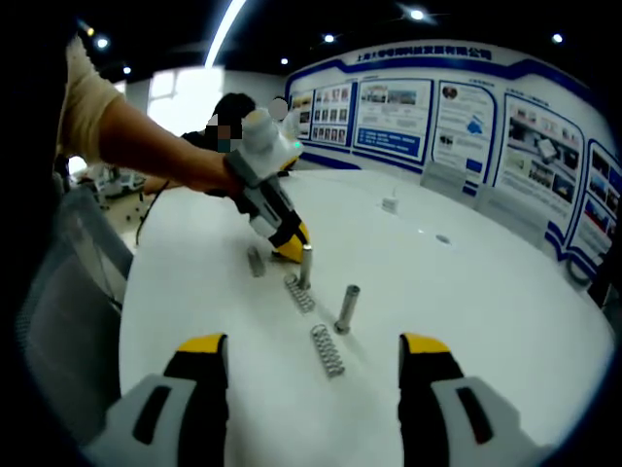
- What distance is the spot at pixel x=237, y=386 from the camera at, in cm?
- Approx. 12.8 centimeters
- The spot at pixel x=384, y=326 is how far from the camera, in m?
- Approx. 0.200 meters
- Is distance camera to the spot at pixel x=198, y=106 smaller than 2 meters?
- No
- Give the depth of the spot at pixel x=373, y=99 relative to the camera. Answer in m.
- Approx. 2.199 meters
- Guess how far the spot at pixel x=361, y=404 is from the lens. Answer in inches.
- Approx. 4.9 inches
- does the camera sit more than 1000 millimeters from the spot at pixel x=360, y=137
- Yes
